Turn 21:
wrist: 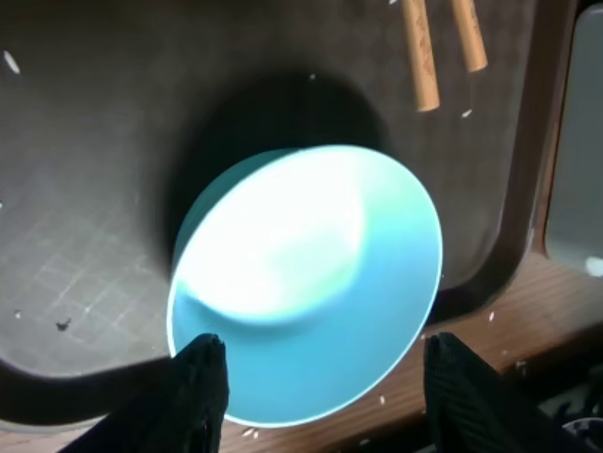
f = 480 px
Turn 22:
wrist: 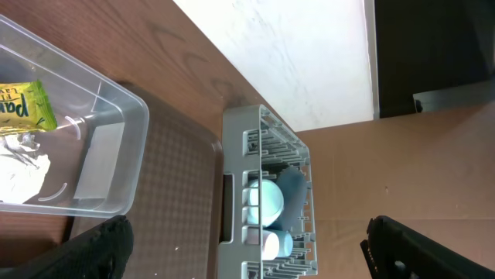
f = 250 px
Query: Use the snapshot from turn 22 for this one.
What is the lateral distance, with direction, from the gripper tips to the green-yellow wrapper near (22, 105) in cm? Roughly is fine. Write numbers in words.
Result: Twenty-one centimetres left.
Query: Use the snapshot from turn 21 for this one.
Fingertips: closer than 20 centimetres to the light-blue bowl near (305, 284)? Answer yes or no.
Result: Yes.
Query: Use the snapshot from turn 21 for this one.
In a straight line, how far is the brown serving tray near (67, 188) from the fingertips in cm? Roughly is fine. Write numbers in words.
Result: Thirteen centimetres.
